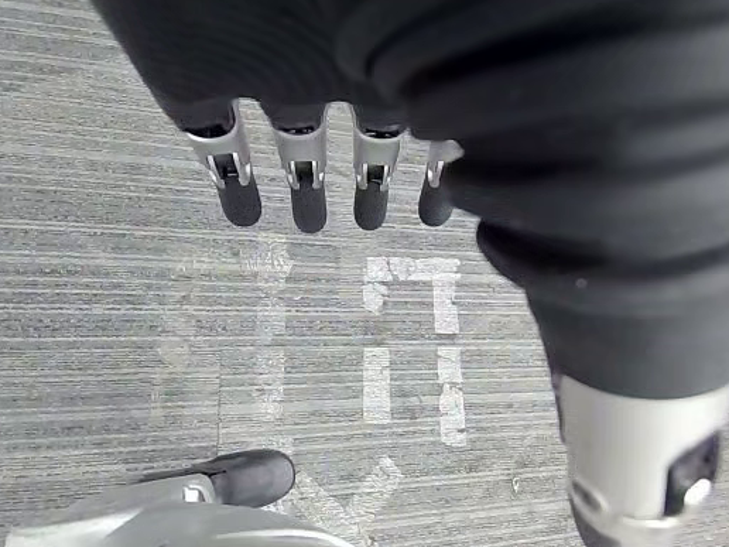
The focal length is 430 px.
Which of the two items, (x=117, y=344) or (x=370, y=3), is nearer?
(x=370, y=3)

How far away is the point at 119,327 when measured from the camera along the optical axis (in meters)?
0.599

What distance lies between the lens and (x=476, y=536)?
0.612m

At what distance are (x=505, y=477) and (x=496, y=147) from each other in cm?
68.7

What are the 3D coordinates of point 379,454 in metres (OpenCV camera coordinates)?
(0.023, 0.251, 0.609)

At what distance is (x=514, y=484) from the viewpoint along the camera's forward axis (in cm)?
63.9

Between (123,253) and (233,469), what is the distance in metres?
0.330

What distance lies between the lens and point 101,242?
2.018ft

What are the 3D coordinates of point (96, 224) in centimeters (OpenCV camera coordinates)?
(-37.1, -7.1, 61.8)

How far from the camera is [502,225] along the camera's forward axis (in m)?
0.068

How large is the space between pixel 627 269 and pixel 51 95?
2.643ft

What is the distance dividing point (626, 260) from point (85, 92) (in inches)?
31.16

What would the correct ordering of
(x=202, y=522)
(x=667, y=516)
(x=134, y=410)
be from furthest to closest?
(x=134, y=410) → (x=202, y=522) → (x=667, y=516)

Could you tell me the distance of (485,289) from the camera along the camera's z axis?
0.698 m

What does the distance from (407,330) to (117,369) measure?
39.9 cm

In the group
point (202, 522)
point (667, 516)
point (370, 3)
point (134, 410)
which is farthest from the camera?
point (134, 410)

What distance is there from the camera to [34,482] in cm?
55.2

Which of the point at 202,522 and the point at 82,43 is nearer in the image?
the point at 202,522

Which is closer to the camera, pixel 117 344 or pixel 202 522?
pixel 202 522

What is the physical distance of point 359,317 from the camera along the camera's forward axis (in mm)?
656

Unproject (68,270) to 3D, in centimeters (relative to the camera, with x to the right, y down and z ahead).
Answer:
(-39.6, -0.6, 60.1)

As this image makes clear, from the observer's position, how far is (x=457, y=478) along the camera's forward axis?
0.623 metres

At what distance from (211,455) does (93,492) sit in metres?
0.140
